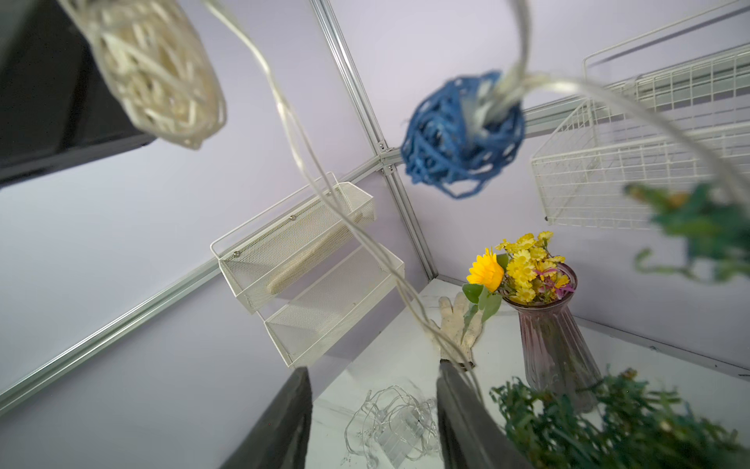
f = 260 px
Measured along the approach axis, the fingertips are short of the vase by 20.2 cm.
For alignment with the vase, the direction of travel is right.
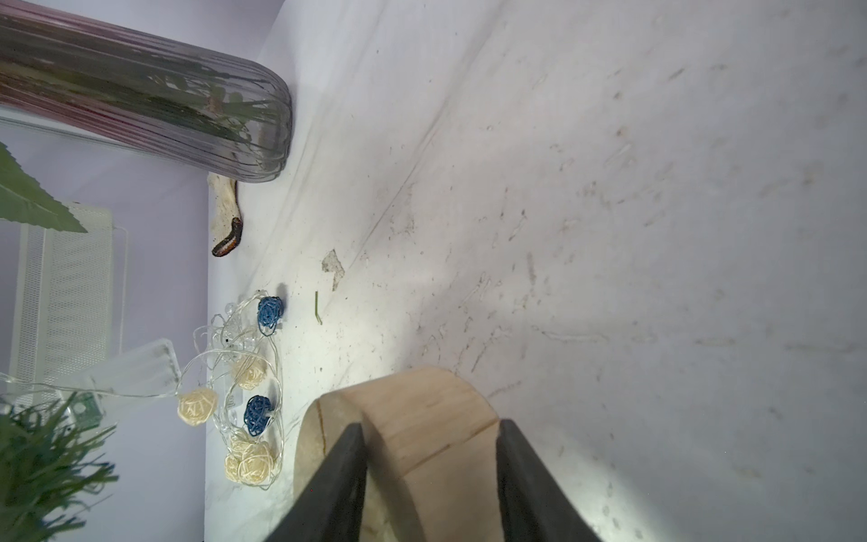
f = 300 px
Measured along the approach axis, the fingertips are short of the vase at pixel (191,104) by 20.3 cm.
For alignment with the vase at pixel (191,104), the direction of travel is left.
